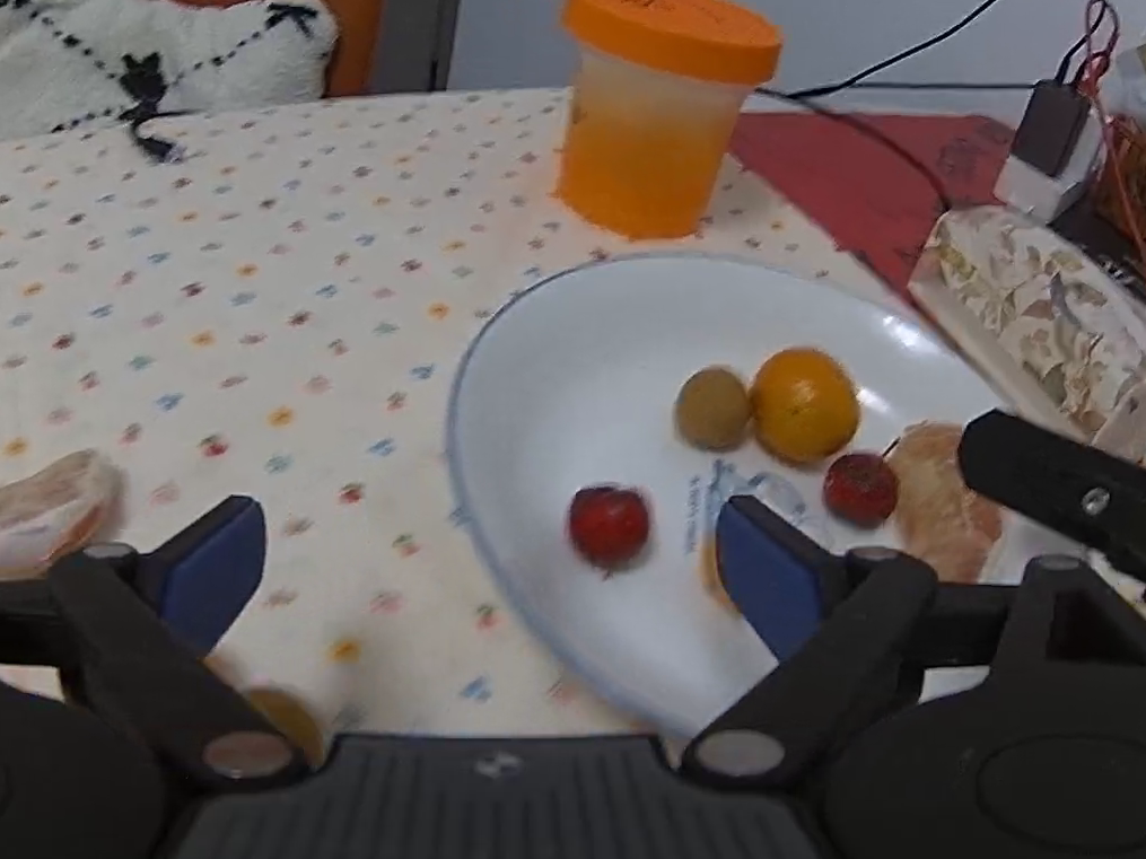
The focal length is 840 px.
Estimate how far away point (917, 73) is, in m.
0.85
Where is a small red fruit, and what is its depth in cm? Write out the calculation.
Position in the image: (606, 520)
Endpoints: (567, 528), (650, 528)
Size in the image = 650 - 567 = 83 px
Physical size ~ 2.3 cm
Depth = focal length * physical size / size in the image = 840 * 2.3 / 83 = 23.3 cm
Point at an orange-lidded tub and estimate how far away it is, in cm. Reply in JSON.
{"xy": [670, 57], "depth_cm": 33.3}
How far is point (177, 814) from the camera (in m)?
0.05
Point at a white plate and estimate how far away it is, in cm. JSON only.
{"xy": [569, 383], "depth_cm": 26.9}
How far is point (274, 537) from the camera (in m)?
0.23
